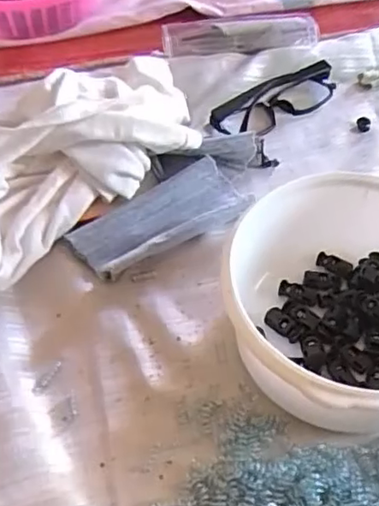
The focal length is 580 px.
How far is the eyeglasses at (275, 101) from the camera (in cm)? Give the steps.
Edges: (211, 127), (331, 70)
Physical span ≈ 12.2 cm
Apparent span = √((331 − 211)² + (127 − 70)²) = 133 px
Depth = focal length × physical span ÷ apparent span = 580 × 12.2 ÷ 133 = 53.2 cm
